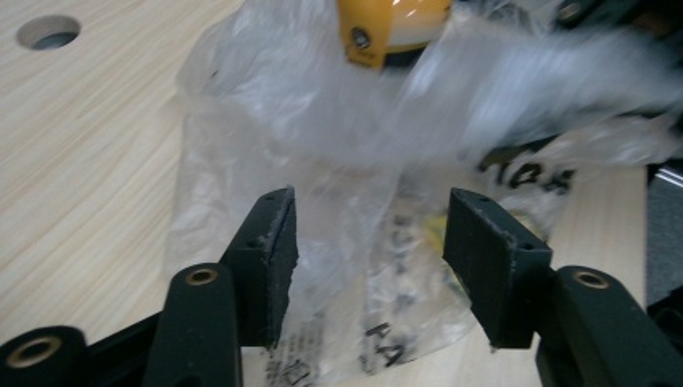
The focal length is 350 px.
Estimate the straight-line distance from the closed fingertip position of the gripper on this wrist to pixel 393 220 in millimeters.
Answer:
135

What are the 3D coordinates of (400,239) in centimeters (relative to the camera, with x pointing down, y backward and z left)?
(3.1, -23.9, -4.0)

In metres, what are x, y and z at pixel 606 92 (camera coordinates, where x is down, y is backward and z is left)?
(-0.040, -0.138, -0.105)

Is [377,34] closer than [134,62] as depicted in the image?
Yes

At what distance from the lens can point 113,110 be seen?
27.2 cm

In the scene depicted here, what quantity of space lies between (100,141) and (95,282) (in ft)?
0.358

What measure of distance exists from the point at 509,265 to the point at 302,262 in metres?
0.167

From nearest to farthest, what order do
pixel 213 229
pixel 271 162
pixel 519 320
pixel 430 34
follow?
pixel 519 320
pixel 430 34
pixel 213 229
pixel 271 162

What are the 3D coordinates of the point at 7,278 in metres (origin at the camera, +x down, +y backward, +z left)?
(0.049, -0.204, 0.196)

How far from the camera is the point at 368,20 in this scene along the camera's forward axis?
0.158 meters

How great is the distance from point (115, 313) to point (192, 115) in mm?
152

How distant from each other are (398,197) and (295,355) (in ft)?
0.408

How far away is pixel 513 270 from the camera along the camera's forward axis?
0.073m

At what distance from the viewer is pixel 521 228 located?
0.080m

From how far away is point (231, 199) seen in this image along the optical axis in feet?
0.797

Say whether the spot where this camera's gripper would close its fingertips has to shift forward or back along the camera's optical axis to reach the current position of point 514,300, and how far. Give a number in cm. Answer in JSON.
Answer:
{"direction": "back", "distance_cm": 3.9}

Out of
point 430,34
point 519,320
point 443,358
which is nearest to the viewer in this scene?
point 519,320

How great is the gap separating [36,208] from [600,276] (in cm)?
29.6

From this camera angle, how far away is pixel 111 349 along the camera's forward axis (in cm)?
6.0

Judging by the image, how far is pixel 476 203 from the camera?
0.092m

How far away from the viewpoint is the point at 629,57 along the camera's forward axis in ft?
0.459

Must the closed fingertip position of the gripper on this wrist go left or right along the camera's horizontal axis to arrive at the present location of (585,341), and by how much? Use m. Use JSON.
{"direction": "right", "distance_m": 0.030}

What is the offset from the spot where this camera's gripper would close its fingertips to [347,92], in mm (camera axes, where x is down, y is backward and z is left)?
(-61, -74, 7)

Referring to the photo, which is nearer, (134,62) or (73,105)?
(73,105)

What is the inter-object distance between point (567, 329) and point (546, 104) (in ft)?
0.369

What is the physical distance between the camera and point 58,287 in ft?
0.670
